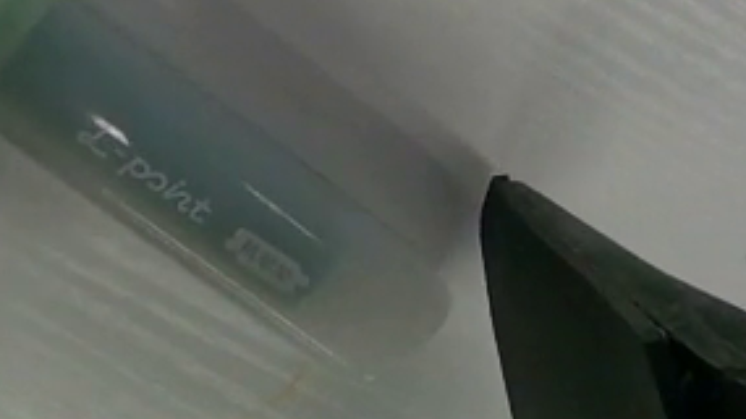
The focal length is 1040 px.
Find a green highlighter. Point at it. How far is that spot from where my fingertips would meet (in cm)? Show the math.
Where the fingertips would meet: at (228, 207), depth ≈ 14.9 cm
Green highlighter: at (58, 79), depth ≈ 14.7 cm
Forward = object depth − fingertip depth = 14.7 − 14.9 = -0.2 cm
Right of the fingertips ≈ -2.4 cm
Down from the fingertips ≈ -1.8 cm
Total distance = √(forward² + right² + down²) = √((-0.2)² + (-2.4)² + (-1.8)²) = 3.0 cm
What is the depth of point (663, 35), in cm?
14.6
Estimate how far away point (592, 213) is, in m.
0.158
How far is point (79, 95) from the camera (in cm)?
14.8
